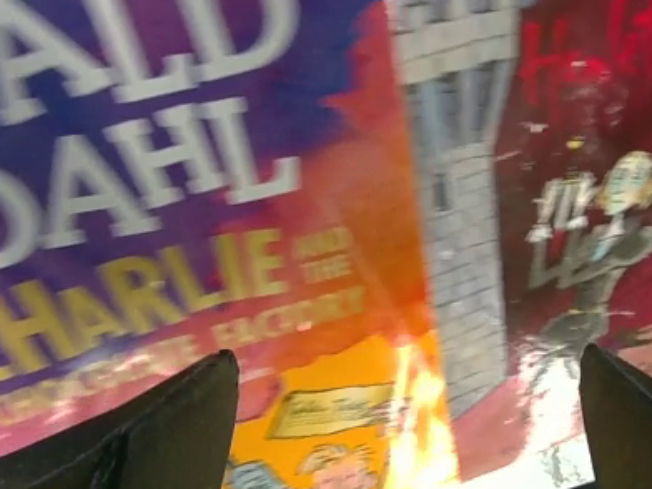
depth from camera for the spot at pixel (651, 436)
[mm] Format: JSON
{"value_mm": 96}

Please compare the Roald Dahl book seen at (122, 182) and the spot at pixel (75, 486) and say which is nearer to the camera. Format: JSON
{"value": "spot at pixel (75, 486)"}

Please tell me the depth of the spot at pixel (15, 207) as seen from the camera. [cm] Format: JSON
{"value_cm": 14.1}

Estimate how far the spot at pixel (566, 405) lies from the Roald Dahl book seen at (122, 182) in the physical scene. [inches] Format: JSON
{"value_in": 7.2}

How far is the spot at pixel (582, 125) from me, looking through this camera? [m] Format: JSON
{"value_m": 0.182}

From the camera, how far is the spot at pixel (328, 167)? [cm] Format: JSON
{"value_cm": 16.2}

